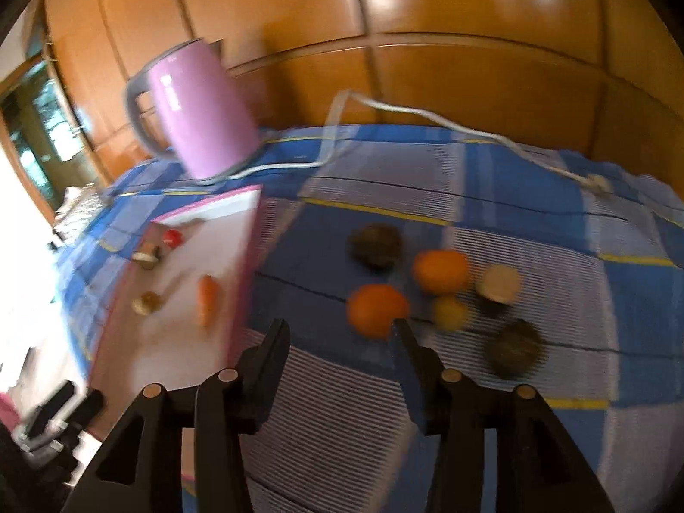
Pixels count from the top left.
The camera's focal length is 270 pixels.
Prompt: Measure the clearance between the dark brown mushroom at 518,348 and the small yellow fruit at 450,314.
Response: 0.9 in

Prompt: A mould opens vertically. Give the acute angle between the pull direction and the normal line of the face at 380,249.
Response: 26 deg

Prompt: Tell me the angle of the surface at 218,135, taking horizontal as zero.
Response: 83 deg

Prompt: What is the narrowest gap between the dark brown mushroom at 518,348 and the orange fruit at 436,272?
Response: 1.6 in

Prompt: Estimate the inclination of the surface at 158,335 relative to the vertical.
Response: 88 deg

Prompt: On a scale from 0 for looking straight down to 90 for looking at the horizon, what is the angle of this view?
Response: 41 deg

